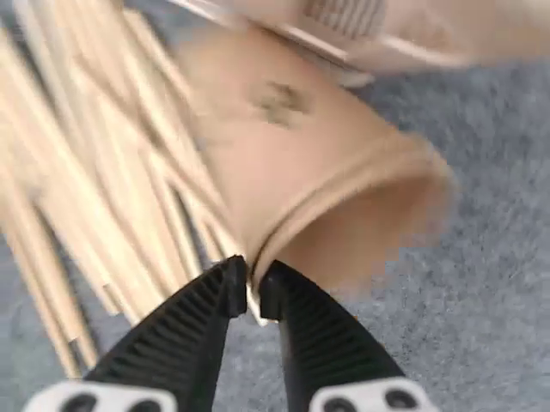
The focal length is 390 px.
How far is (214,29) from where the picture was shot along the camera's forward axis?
18.3 cm

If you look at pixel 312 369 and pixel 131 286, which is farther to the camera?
pixel 131 286

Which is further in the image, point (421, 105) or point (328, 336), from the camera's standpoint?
point (421, 105)

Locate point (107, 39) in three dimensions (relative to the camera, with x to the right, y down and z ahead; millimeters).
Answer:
(-81, -78, 181)

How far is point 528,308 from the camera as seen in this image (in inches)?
9.22

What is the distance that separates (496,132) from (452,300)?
0.099m

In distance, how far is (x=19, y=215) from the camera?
0.665ft

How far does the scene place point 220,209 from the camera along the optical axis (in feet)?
0.681

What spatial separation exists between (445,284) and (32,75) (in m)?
0.243

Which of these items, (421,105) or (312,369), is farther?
(421,105)

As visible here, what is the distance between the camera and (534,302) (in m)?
0.233

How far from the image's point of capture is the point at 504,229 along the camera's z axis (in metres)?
0.219

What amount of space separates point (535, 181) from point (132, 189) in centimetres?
21.6

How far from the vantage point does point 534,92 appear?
198 mm

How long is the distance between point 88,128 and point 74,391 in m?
0.152

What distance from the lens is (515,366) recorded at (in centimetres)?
24.5

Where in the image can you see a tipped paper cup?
(300,171)

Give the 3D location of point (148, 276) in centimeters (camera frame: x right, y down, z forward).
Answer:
(-7.2, 3.7, 20.7)
